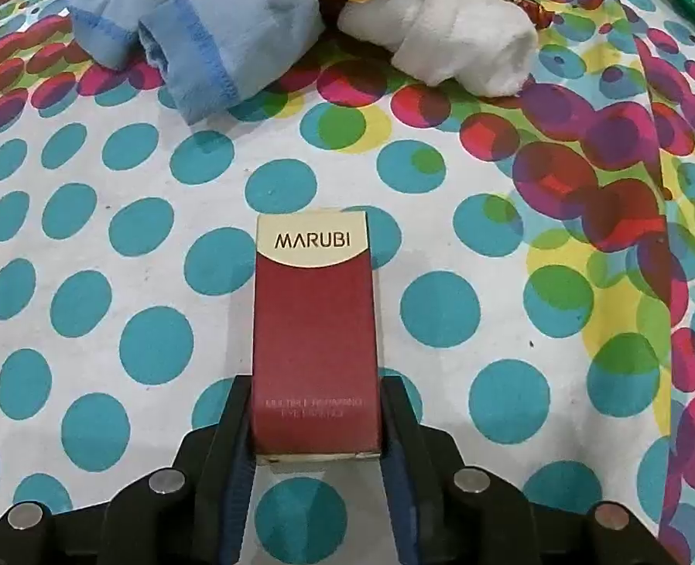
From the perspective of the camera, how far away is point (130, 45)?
6.87 inches

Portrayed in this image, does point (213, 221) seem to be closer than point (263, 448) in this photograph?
No

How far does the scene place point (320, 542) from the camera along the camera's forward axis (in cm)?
11.0

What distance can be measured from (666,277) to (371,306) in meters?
0.094

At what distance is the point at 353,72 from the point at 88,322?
0.135 metres

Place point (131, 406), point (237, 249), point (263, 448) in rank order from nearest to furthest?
point (263, 448) < point (131, 406) < point (237, 249)

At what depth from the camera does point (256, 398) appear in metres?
0.099

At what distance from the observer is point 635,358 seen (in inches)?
4.53

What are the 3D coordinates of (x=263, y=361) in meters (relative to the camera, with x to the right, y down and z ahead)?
(-0.018, 0.018, 0.103)

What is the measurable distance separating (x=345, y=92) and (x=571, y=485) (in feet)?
0.505

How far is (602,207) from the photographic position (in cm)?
14.7

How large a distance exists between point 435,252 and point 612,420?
0.238 feet

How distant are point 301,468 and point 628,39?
221 mm

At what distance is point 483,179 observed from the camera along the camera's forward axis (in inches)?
6.11

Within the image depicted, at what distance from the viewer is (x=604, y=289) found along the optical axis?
0.435 ft

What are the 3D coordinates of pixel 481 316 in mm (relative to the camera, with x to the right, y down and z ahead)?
(39, 10, 135)

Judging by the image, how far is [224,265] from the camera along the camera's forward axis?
143mm

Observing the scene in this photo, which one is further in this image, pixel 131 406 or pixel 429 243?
pixel 429 243

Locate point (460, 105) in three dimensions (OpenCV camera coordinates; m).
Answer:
(0.044, -0.066, 0.169)

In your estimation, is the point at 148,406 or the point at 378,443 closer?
the point at 378,443

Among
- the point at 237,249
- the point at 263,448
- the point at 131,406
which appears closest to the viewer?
the point at 263,448

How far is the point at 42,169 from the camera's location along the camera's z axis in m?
0.162

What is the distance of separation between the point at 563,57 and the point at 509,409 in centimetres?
15.8
